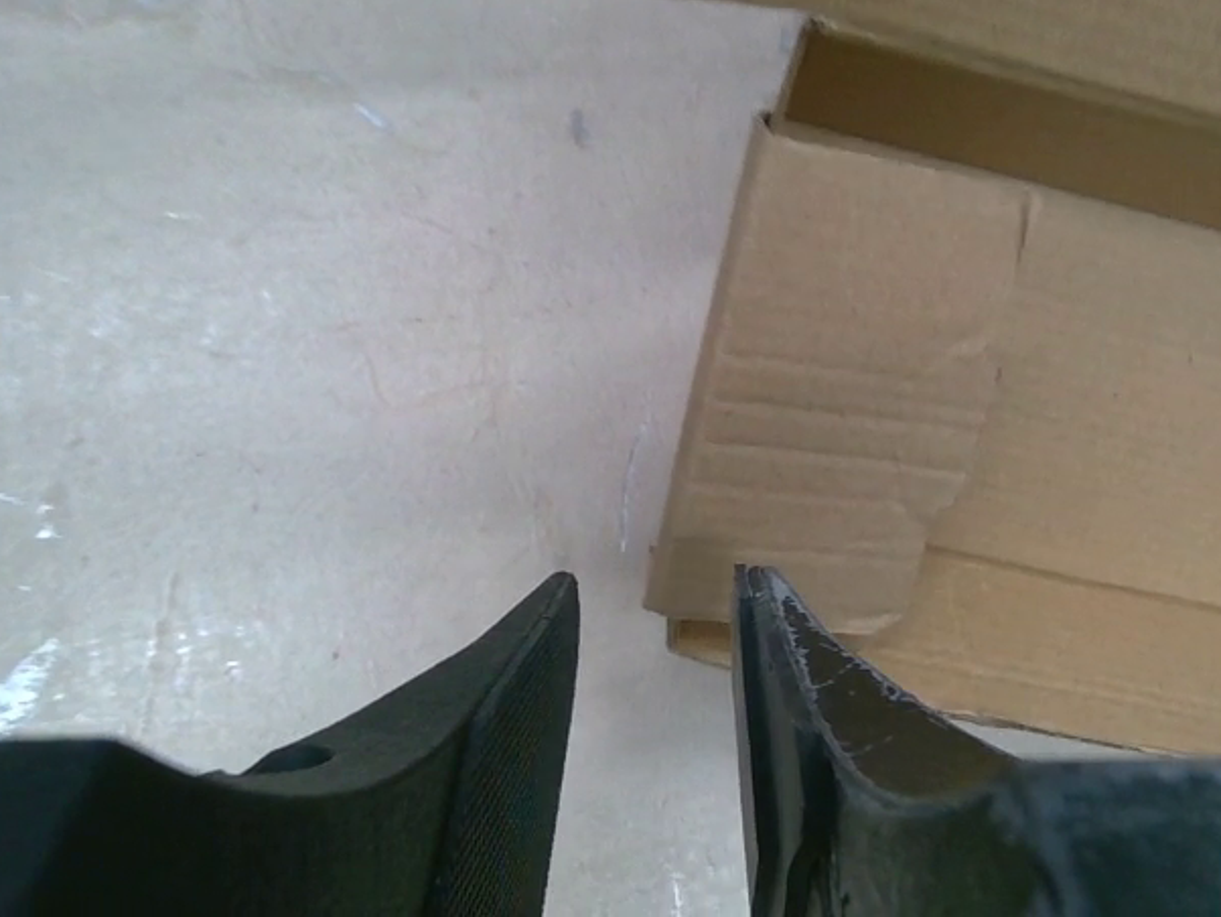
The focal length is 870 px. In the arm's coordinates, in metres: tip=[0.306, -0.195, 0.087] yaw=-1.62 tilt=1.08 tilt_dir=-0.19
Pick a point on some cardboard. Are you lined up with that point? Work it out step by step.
Cardboard: pixel (1126, 337)
Spot straight below the gripper: (656, 583)
Error right in the picture ≈ 0.091 m
Error up in the picture ≈ 0.049 m
Picture right, in the arm's axes = (cos(yaw), sin(yaw)) = (cos(-1.62), sin(-1.62)) = (-0.049, -0.999)
Picture up, in the arm's axes = (-sin(yaw), cos(yaw)) = (0.999, -0.049)
Move = error right × picture right + error up × picture up = 0.091 × (-0.049, -0.999) + 0.049 × (0.999, -0.049) = (0.044, -0.093) m
New position = tip + move = (0.306, -0.195) + (0.044, -0.093) = (0.350, -0.288) m
Length of the move = √(0.044² + (-0.093)²) = 0.103 m
Lined up (within 0.02 m)? 0.103 ≥ 0.02, so no
